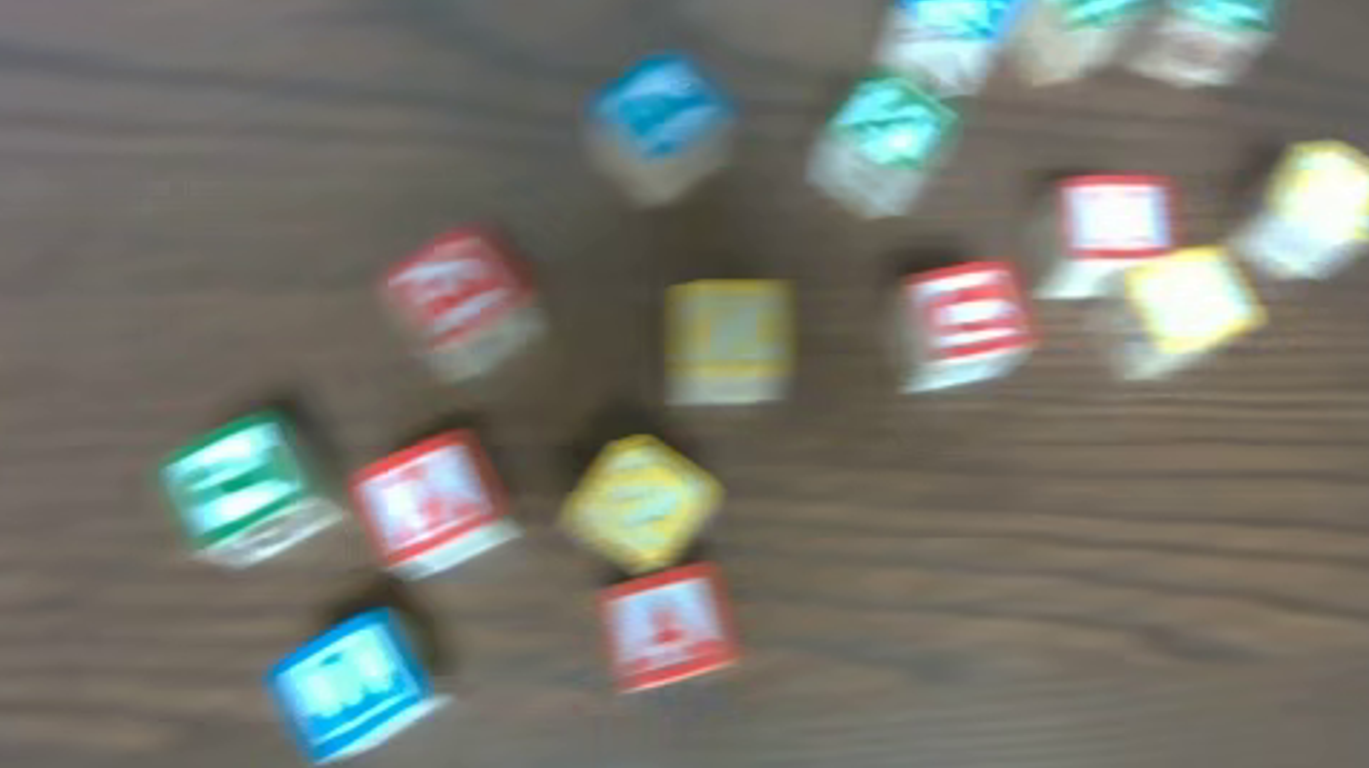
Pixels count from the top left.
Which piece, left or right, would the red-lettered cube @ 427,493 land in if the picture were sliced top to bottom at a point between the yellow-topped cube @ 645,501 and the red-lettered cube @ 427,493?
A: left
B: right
A

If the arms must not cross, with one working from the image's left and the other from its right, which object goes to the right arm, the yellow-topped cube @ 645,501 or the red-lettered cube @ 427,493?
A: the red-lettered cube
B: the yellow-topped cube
B

